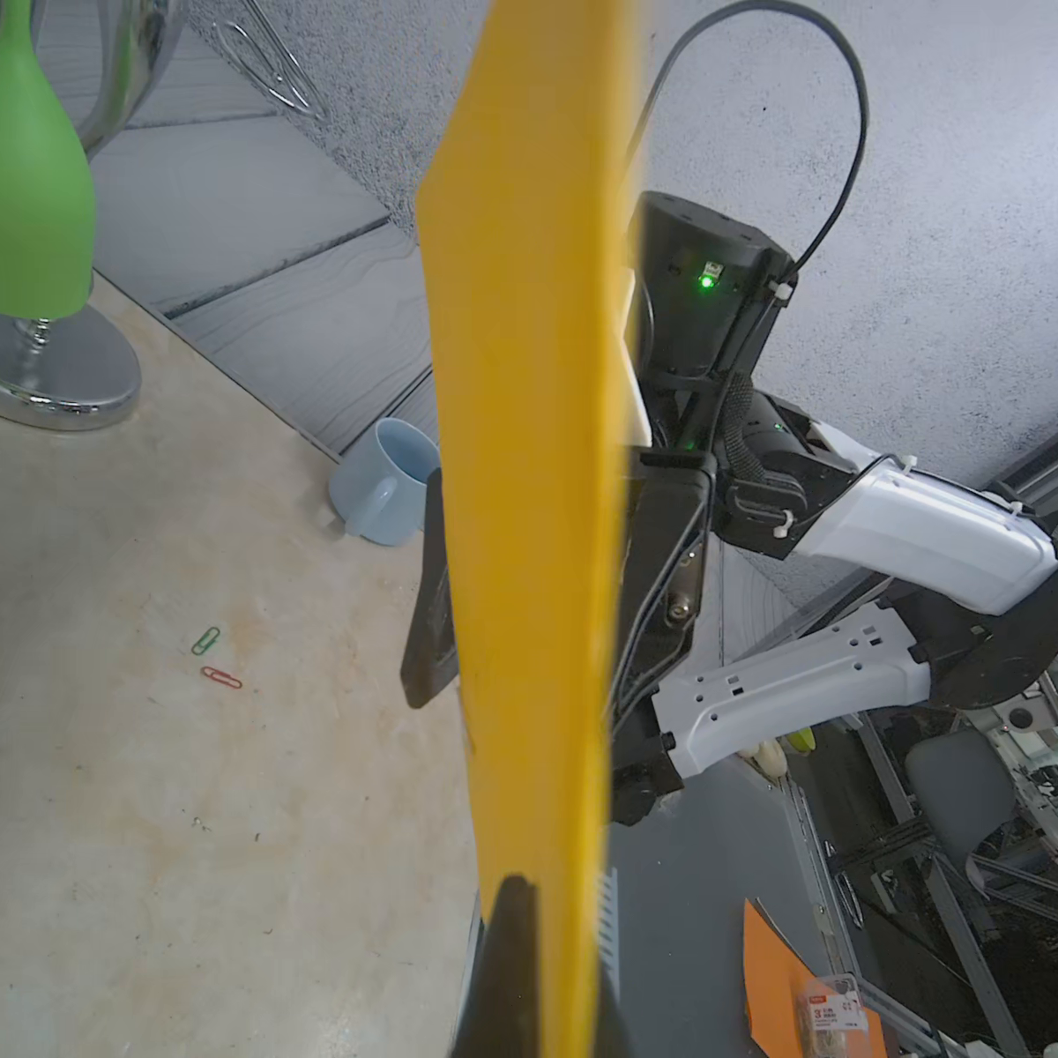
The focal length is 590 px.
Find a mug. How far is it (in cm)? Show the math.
Position in the image: (379, 482)
Edge pixels: (366, 538), (399, 420)
Apparent size = sqrt((399 - 366)^2 + (538 - 420)^2) = 123 px
Real size ≈ 11.7 cm
Distance from the camera = focal length * real size / apparent size = 590 * 11.7 / 123 = 56.1 cm
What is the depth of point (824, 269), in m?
0.592
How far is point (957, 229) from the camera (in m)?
0.564
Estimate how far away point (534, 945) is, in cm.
7.6
